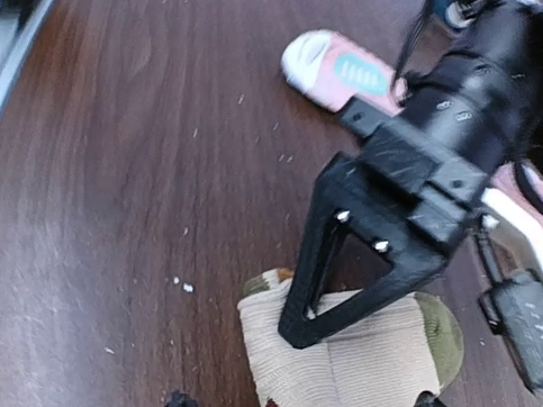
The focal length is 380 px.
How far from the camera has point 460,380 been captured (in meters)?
0.21

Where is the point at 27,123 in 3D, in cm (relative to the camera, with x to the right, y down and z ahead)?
(-15.5, -5.1, 20.5)

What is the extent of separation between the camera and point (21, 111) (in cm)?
20.7

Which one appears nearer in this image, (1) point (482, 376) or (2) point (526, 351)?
(2) point (526, 351)

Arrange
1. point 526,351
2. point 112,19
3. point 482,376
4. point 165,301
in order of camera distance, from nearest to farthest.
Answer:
point 526,351 < point 165,301 < point 482,376 < point 112,19

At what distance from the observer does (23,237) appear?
0.565 feet

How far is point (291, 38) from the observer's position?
33.0cm

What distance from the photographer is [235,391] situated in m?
0.17

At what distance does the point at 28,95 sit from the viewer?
21.5 cm

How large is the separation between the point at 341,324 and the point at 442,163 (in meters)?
0.08

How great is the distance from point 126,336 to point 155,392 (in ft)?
0.10

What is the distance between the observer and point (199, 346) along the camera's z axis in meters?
0.18

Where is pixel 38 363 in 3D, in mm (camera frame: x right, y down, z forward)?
(-110, 74, 146)

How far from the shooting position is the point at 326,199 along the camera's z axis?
16.1 cm

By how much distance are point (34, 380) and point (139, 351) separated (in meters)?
0.06

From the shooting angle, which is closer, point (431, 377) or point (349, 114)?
point (349, 114)

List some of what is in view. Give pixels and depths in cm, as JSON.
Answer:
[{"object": "beige sock", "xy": [370, 364], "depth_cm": 19.2}]

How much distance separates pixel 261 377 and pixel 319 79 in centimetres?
22.4
